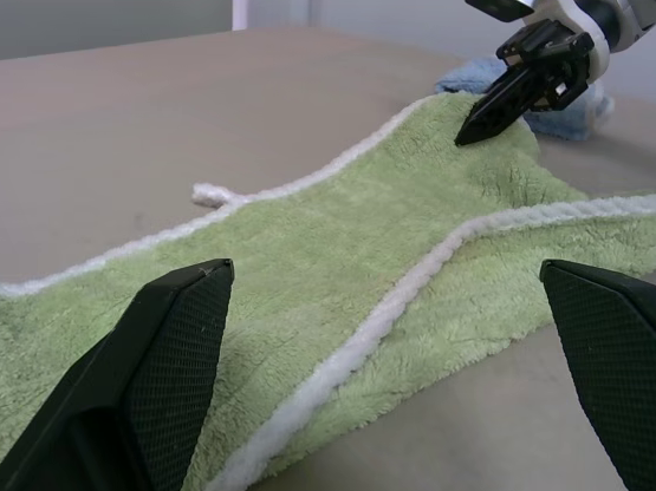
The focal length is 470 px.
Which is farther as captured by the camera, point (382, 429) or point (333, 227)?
point (333, 227)

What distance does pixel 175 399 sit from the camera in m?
0.072

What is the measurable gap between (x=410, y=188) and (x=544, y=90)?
11.3 cm

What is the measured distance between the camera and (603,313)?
0.260 ft

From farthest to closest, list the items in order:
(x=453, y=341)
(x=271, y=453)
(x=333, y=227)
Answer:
1. (x=333, y=227)
2. (x=453, y=341)
3. (x=271, y=453)

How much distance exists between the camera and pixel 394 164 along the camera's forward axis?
324mm

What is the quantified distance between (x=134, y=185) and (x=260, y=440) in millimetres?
203

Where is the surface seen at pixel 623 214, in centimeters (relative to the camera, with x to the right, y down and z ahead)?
(14.8, -1.6, 22.9)

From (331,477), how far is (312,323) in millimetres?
53

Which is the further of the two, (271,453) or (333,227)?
(333,227)

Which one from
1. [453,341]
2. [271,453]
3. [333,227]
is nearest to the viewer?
[271,453]

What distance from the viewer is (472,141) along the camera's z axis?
12.51 inches

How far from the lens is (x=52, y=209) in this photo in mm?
259

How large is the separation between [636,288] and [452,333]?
0.388 ft

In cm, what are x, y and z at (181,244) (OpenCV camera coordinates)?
(-7.3, 0.0, 23.5)

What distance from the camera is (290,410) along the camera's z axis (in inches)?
5.66

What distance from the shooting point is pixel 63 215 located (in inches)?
9.99

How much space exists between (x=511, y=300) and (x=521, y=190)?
0.107 metres

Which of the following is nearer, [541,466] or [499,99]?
[541,466]

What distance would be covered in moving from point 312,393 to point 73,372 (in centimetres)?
9.5

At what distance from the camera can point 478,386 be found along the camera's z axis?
176 millimetres

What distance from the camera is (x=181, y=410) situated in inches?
2.91

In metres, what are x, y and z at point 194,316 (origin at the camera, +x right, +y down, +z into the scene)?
(-0.023, 0.012, 0.081)
